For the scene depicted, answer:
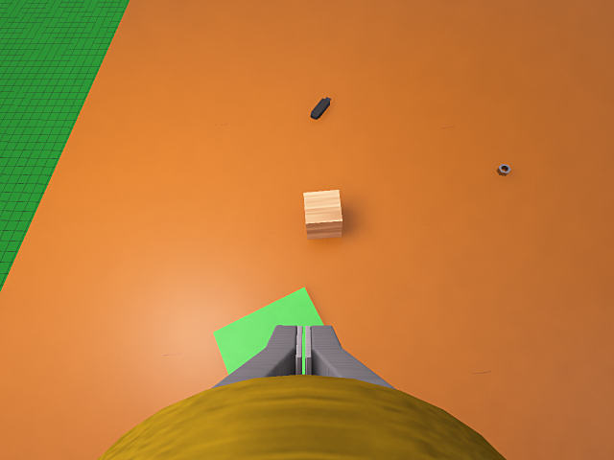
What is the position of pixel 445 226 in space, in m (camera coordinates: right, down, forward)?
(0.162, -0.004, 0.437)

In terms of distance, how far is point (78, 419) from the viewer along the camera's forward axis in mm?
364

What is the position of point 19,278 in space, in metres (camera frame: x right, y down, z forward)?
(-0.335, 0.056, 0.435)

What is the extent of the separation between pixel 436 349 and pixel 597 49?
52.4 centimetres

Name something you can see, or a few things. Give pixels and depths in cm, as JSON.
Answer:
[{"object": "plug", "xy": [320, 108], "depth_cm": 52.0}, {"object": "nut", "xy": [505, 168], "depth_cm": 46.7}, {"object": "cube", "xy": [322, 214], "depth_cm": 40.8}]

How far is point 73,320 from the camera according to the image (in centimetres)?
40.9

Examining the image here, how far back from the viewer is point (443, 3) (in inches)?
24.53

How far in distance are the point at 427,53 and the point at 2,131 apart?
2039 mm

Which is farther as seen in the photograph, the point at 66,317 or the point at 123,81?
the point at 123,81

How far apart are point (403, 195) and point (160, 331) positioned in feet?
1.05

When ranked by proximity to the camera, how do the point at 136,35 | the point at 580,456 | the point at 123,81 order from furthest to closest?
the point at 136,35 → the point at 123,81 → the point at 580,456

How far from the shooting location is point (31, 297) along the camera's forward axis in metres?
0.42

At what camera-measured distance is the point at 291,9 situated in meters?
0.64

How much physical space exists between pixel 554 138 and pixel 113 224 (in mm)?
572

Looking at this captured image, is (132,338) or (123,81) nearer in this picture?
(132,338)

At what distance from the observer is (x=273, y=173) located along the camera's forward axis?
48.4cm

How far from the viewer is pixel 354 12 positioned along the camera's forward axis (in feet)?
2.05

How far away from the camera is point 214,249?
17.29 inches
